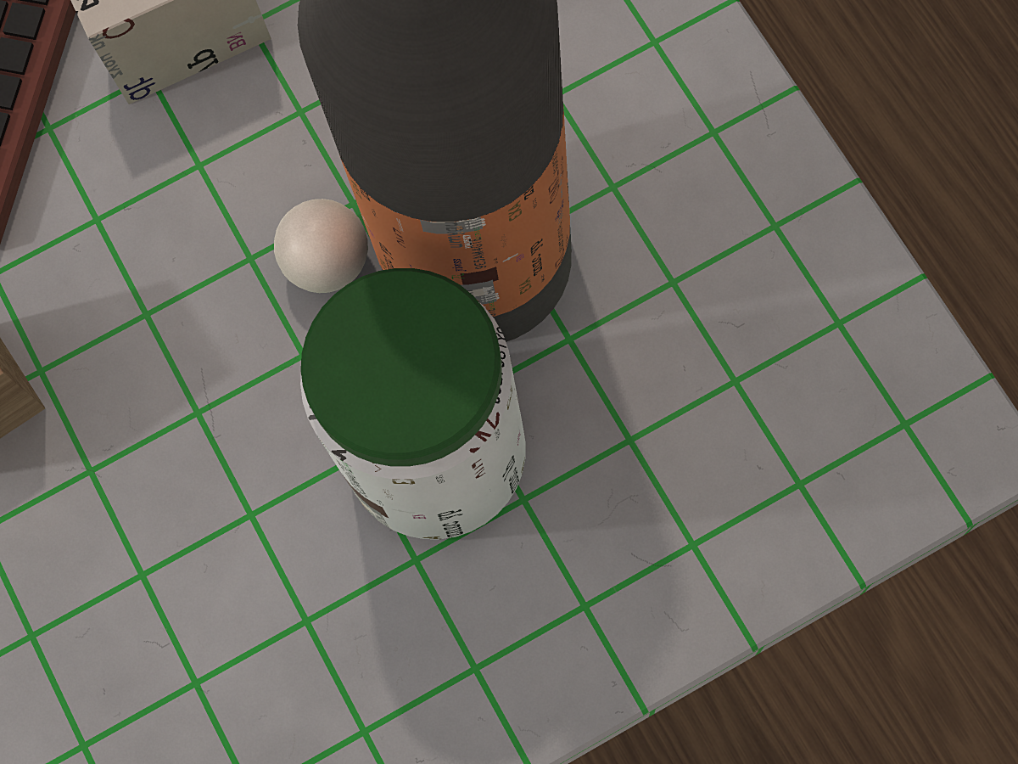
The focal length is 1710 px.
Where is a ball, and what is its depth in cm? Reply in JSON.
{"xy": [321, 245], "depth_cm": 76.0}
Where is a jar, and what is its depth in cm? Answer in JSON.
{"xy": [415, 401], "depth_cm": 63.0}
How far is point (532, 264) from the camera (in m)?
0.71
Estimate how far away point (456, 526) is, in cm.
73.7
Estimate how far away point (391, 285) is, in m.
0.64
